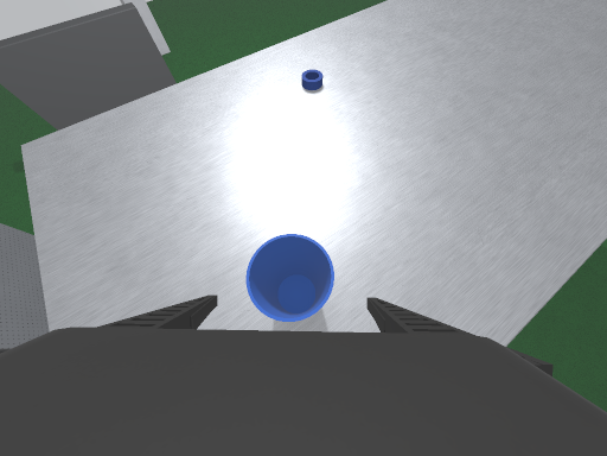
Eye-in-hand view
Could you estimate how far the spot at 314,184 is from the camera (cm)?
39.6 centimeters
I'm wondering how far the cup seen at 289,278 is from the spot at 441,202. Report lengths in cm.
28.5 centimeters
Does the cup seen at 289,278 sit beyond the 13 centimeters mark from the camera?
yes
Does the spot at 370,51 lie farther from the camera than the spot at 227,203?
yes
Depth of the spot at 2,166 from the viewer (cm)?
171.1 centimeters
